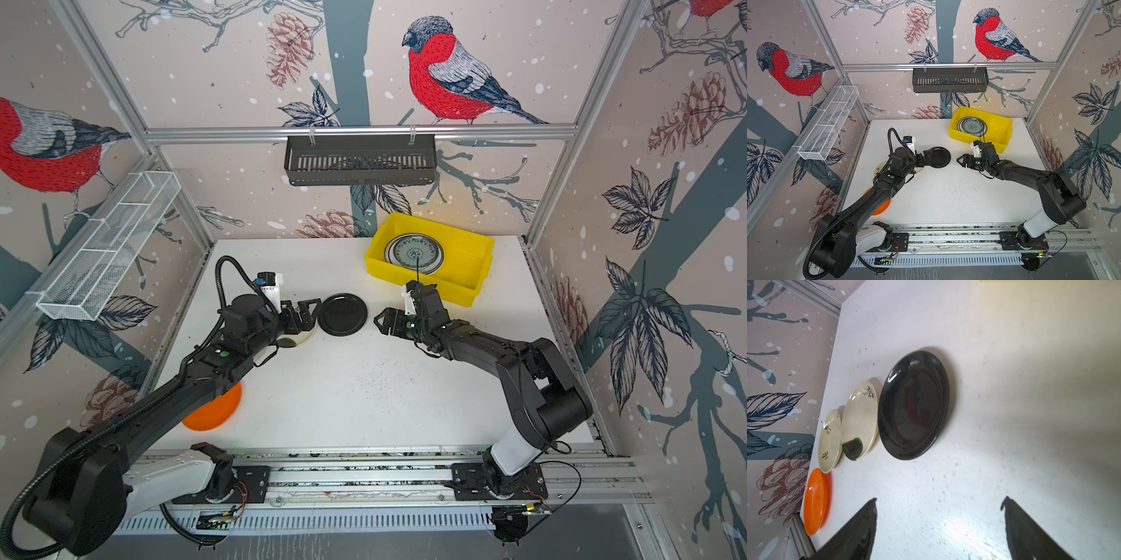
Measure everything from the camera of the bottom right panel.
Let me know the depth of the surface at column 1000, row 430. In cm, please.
15.6
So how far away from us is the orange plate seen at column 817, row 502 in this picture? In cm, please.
44.8
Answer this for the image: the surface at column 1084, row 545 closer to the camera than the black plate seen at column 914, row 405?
yes
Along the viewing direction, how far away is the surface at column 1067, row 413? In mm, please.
122
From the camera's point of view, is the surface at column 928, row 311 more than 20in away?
no
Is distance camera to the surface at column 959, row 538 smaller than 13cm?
no
